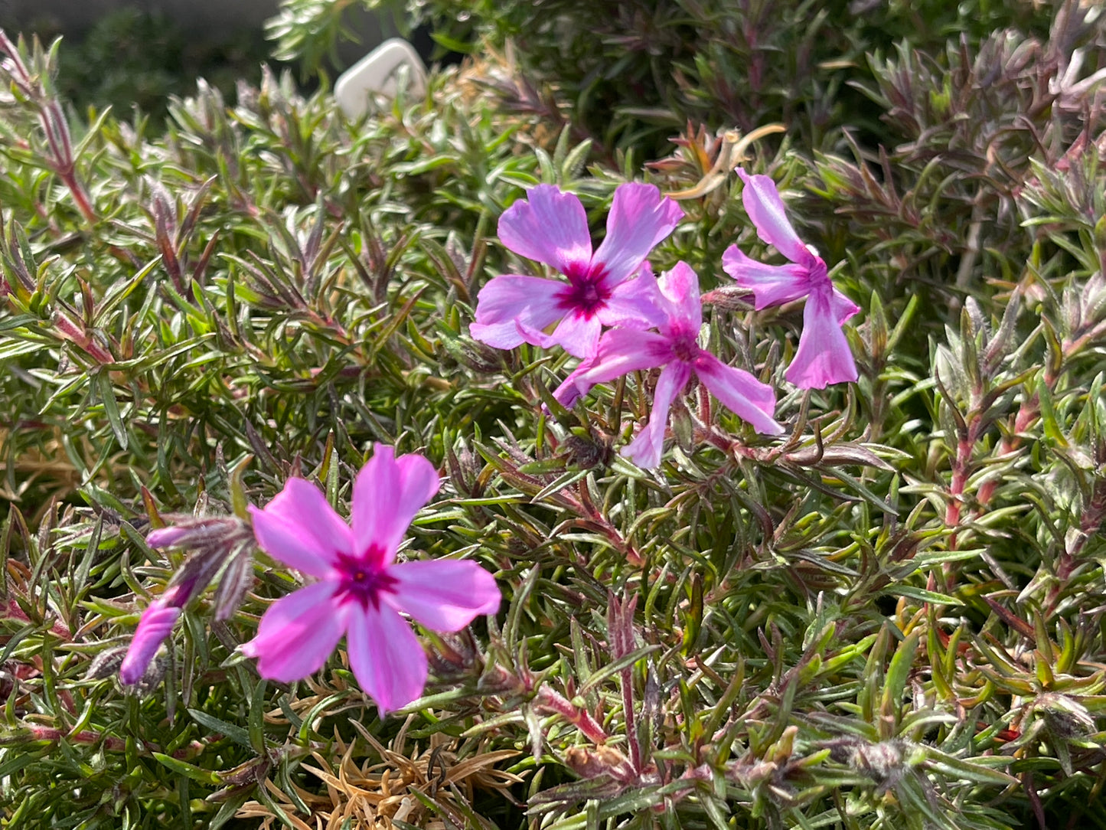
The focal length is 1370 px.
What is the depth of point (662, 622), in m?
0.150
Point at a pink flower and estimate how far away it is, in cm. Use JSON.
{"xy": [363, 581], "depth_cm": 11.3}
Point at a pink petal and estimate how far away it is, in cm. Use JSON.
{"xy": [388, 501], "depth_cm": 11.2}
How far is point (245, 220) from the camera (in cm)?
20.7
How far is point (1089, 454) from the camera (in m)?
0.150
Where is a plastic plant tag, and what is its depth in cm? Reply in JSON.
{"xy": [380, 76], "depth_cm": 30.4}
